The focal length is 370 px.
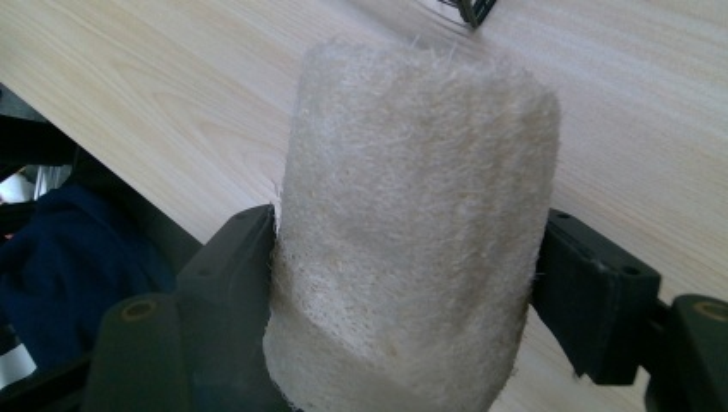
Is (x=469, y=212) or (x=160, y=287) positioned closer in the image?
(x=469, y=212)

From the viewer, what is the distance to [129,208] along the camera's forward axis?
35.6 cm

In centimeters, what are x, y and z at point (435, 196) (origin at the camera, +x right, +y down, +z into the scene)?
(1.3, -0.2, 6.5)

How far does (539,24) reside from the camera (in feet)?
0.53

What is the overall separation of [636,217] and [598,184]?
2.1 cm

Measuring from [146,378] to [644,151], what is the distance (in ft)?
0.62

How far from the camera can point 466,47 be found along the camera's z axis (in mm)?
174

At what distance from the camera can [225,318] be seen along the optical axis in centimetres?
6.7

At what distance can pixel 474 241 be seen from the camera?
0.07 meters

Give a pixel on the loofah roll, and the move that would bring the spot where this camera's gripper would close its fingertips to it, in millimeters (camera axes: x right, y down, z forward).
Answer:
(412, 232), offset (0, -2, -45)

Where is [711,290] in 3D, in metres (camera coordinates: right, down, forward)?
(0.148, 0.036, 0.158)

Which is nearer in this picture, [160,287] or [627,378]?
[627,378]

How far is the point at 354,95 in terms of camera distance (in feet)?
0.21

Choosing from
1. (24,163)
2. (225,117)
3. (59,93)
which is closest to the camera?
(225,117)

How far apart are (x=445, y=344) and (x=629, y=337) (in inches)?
1.31

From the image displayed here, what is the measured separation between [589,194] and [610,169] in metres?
0.01

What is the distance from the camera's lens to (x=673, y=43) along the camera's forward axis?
0.15 meters

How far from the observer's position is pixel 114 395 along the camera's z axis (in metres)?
0.05
